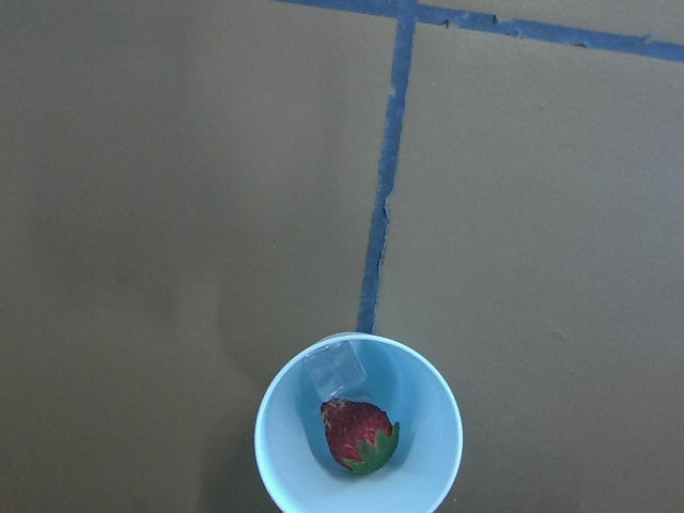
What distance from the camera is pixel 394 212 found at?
10.59 inches

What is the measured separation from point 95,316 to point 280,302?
0.10 metres

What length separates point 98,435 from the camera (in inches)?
10.30

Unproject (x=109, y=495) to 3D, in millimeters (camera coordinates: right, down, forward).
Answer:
(-123, 124, 261)

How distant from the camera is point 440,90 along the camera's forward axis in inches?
10.65

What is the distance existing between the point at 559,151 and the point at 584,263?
63 mm

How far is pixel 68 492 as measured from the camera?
26.0cm

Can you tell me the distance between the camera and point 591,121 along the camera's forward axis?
10.77 inches

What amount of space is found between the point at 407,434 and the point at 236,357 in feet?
0.32

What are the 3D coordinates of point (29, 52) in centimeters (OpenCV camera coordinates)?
(-16.6, -11.0, 26.2)

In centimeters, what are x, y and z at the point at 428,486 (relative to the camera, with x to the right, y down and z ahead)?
(3.5, 9.3, 20.3)

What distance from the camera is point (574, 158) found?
273 mm

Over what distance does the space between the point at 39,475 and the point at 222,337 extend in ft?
0.39

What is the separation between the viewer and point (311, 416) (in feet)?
0.83

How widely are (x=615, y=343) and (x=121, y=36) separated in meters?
0.32

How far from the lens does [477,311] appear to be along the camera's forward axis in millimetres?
270

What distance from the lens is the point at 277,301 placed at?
266mm

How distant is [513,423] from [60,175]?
0.908 ft
